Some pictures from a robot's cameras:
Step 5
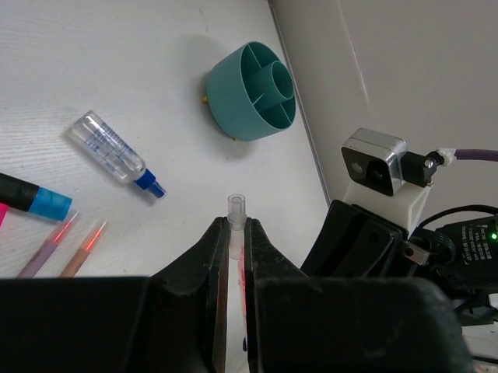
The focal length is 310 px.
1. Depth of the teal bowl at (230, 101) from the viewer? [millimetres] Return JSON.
{"estimate_mm": 462}
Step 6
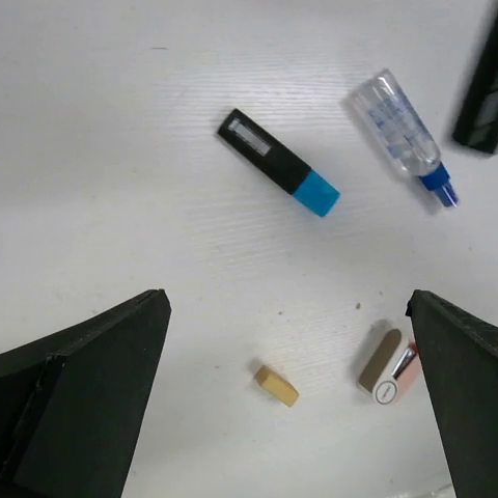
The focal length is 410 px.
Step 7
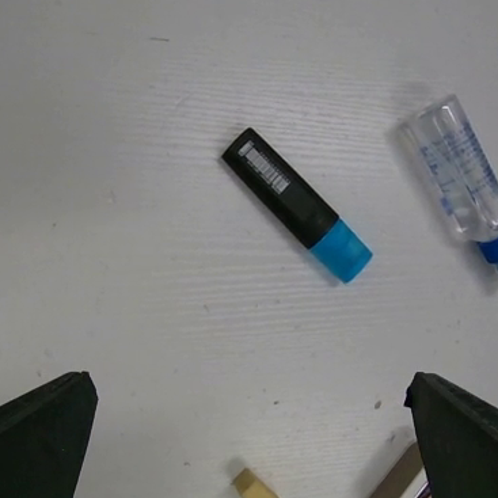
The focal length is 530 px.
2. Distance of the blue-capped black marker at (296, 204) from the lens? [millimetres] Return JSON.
{"estimate_mm": 302}
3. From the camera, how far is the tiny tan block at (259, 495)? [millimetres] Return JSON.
{"estimate_mm": 312}
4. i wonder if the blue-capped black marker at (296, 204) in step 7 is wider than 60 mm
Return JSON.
{"estimate": false}
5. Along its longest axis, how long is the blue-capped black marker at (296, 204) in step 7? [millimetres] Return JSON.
{"estimate_mm": 105}
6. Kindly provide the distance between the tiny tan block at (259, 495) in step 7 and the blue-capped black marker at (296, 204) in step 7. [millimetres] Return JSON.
{"estimate_mm": 171}
